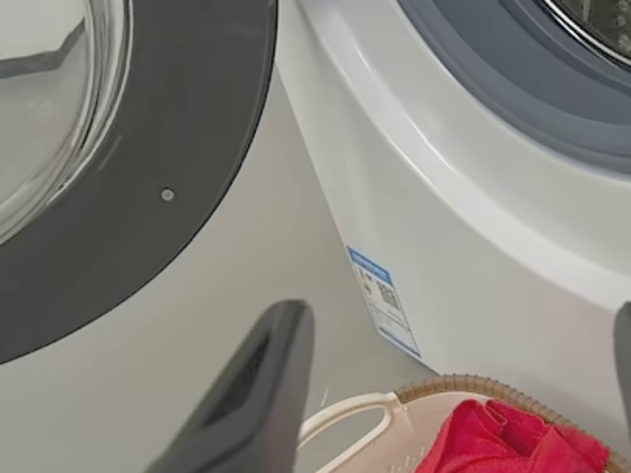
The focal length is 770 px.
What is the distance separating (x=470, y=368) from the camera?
616 mm

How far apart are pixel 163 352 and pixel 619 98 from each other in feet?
1.973

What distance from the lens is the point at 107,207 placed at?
503mm

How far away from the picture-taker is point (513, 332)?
51.4cm

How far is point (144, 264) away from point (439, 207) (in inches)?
7.86

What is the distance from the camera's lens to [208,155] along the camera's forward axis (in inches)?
20.39

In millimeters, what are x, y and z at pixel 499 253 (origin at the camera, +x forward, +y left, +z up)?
(474, -117, -11)

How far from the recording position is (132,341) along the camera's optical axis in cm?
87.1

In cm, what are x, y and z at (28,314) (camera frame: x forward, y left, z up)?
(51.5, 18.0, -5.0)

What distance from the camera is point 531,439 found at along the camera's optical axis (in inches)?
18.18

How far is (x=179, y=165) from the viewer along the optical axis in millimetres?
512

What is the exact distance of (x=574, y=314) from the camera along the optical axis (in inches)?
17.22

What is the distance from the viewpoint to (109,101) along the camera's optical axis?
1.564ft

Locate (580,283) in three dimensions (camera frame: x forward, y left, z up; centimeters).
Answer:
(42.4, -15.3, -2.7)
